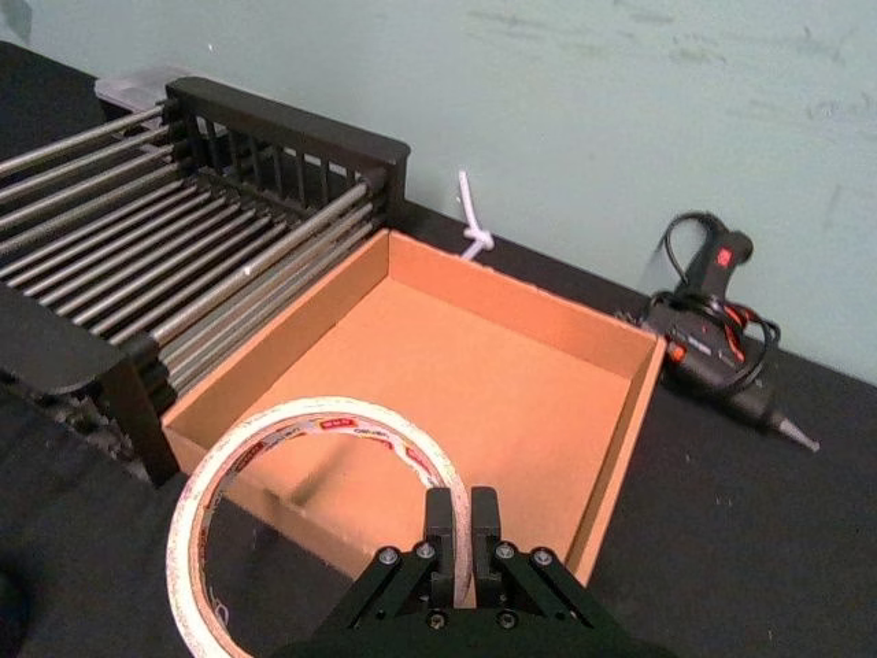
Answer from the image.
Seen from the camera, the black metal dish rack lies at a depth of 38 cm.
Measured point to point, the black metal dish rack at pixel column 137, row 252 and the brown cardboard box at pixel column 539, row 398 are 30 cm apart.
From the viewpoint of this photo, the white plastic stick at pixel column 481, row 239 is 43 cm away.
